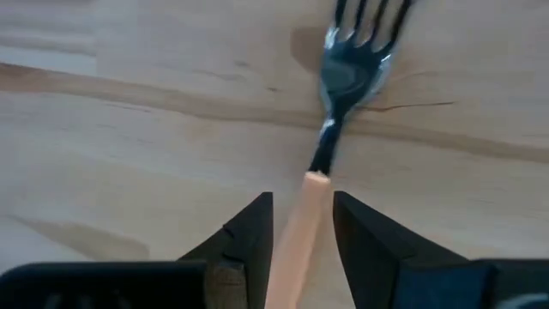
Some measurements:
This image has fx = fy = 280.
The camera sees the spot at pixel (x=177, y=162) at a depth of 0.149 m.
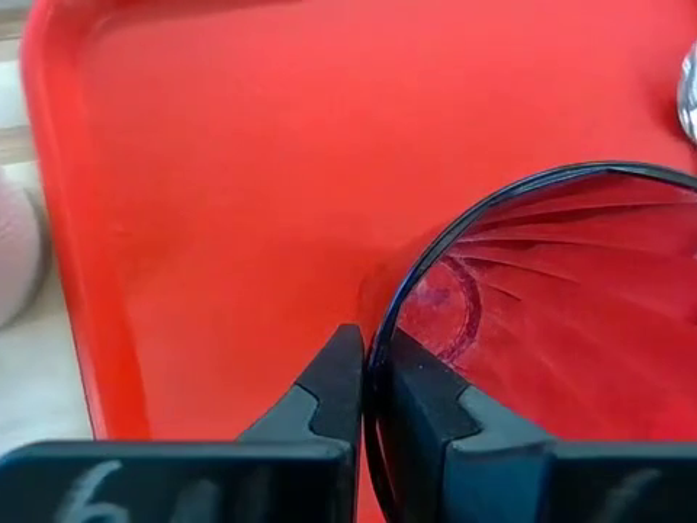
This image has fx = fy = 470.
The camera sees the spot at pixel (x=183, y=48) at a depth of 0.262 m.
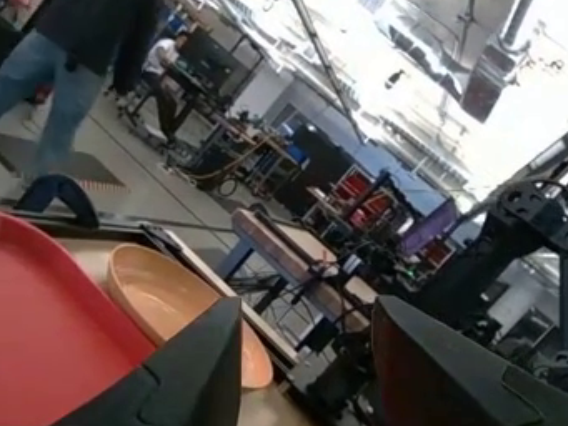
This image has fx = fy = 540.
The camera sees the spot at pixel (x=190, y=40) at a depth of 5.556 m.
